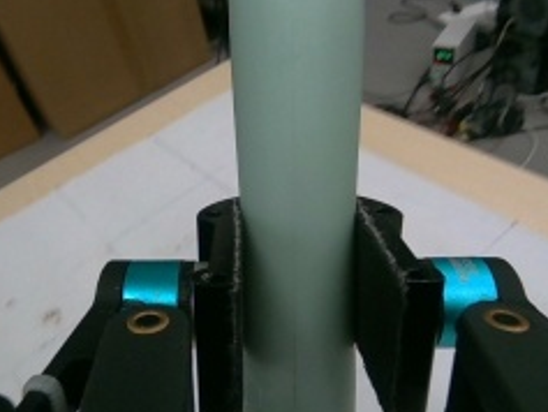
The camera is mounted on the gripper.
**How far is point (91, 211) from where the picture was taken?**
It's 0.527 m away.

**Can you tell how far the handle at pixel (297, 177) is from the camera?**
0.090 m from the camera.

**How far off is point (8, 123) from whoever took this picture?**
1.888 m from the camera.

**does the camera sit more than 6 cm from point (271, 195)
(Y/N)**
Y

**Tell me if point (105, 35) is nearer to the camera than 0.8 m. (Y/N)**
N

